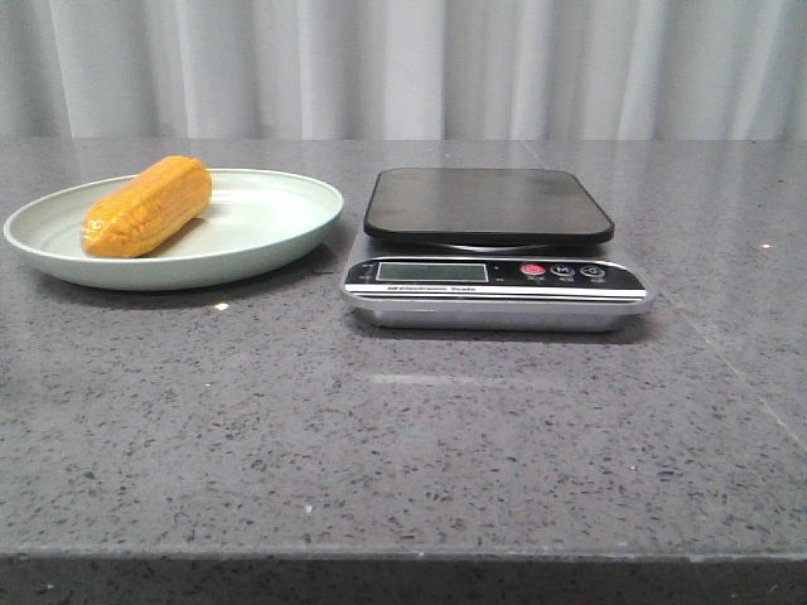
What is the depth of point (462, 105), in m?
0.822
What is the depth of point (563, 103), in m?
0.800
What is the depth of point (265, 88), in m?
0.820
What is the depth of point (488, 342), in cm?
28.9
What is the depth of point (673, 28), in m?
0.789
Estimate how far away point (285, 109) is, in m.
0.815
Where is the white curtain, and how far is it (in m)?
(72, 71), 0.737 m
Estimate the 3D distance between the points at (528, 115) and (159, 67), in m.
0.484
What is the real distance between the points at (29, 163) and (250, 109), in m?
0.294
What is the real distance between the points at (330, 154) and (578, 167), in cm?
33.4
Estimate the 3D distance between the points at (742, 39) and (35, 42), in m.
0.890
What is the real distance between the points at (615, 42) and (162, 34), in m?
0.576
